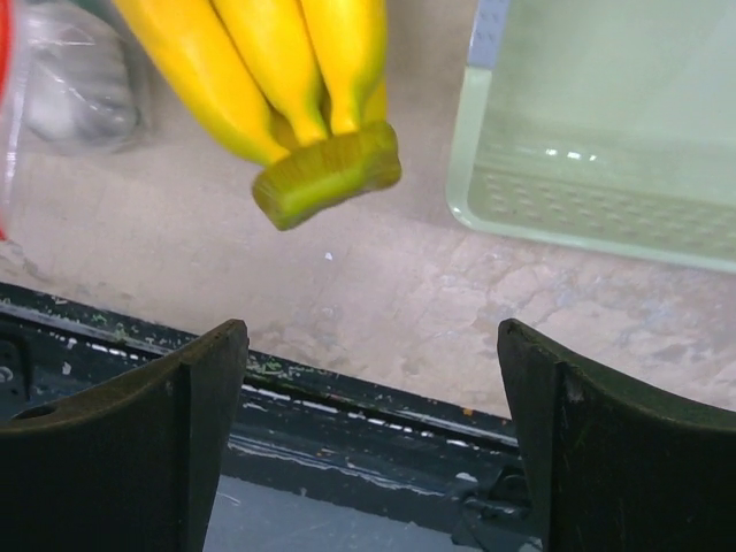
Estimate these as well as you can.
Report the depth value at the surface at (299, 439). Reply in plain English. The scene depth at the surface at (299, 439) is 38.7 centimeters.
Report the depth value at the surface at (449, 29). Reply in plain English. The scene depth at the surface at (449, 29) is 23.6 centimeters.
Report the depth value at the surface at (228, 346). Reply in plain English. The scene depth at the surface at (228, 346) is 12.9 centimeters.
